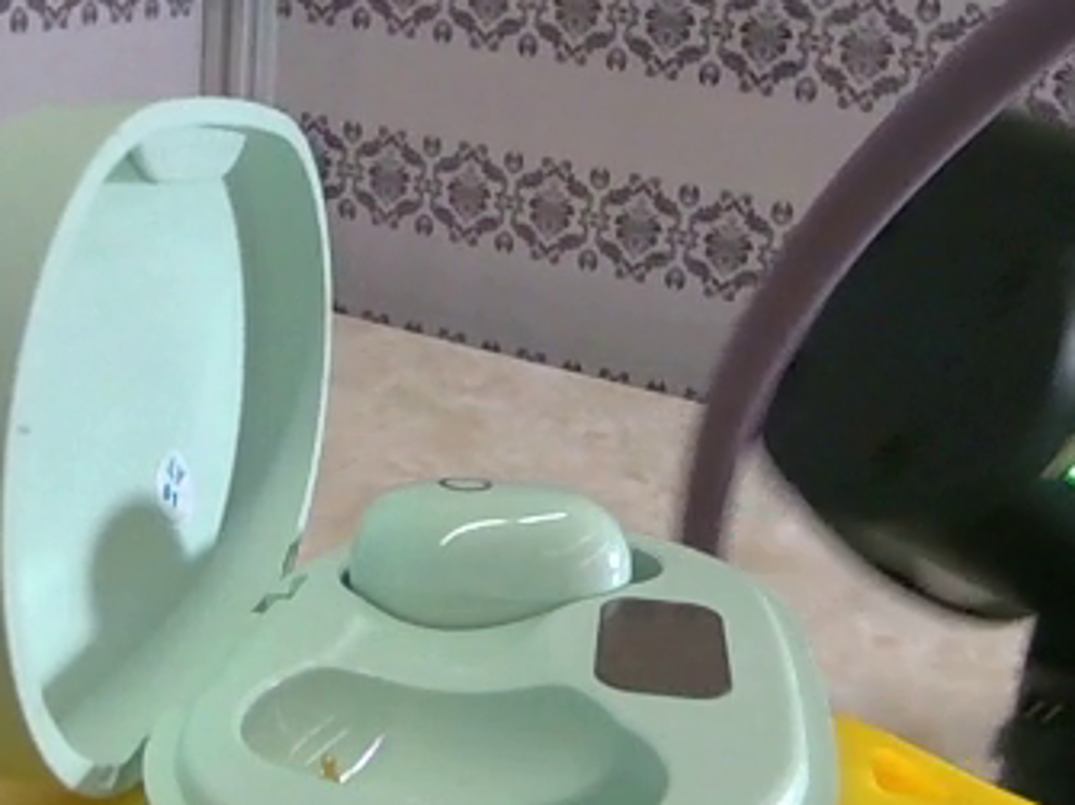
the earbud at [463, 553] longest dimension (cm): 2.1
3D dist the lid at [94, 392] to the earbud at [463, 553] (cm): 2.8
